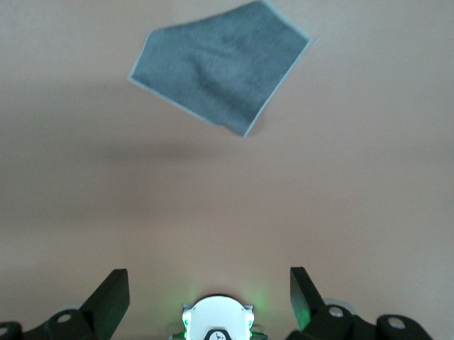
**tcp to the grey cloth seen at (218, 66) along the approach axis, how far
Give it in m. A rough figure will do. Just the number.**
0.35

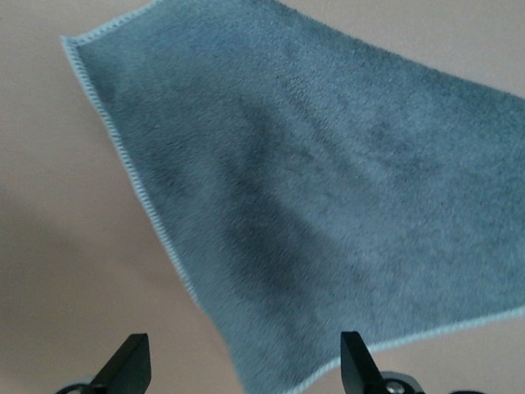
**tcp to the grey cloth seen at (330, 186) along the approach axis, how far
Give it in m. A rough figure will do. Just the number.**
0.05

